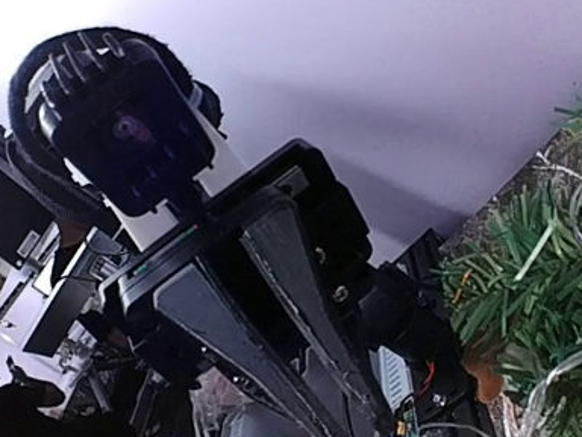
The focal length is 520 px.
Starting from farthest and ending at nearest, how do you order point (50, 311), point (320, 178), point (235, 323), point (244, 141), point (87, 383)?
point (87, 383) > point (50, 311) > point (244, 141) > point (320, 178) > point (235, 323)

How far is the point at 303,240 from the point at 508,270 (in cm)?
6.6

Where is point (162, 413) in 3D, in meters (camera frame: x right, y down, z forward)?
(-0.885, 1.344, 3.349)

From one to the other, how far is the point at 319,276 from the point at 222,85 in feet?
1.763

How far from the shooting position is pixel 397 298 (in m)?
0.516

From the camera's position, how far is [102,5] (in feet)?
1.988

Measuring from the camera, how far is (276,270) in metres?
0.161

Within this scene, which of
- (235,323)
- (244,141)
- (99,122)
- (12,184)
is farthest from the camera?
(12,184)

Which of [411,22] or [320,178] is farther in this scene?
[411,22]

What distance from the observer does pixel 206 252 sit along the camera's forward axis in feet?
0.573

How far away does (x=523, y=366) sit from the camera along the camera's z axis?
0.138m

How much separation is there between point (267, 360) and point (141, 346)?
2.49 inches

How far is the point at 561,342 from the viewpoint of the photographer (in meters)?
0.132

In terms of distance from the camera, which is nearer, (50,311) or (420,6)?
(420,6)

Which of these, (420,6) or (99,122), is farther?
(420,6)

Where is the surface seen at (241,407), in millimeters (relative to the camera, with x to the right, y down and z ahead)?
(-89, 338, 888)

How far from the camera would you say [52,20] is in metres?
0.619

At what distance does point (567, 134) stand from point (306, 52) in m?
0.348

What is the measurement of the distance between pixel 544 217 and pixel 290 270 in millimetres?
85

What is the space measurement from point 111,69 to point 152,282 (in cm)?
7.8

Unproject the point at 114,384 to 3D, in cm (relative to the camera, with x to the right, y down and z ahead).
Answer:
(-129.1, 121.5, 352.7)

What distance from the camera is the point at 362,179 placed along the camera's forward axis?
70.3 centimetres

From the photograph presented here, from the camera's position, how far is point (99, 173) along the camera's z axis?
13.7 cm
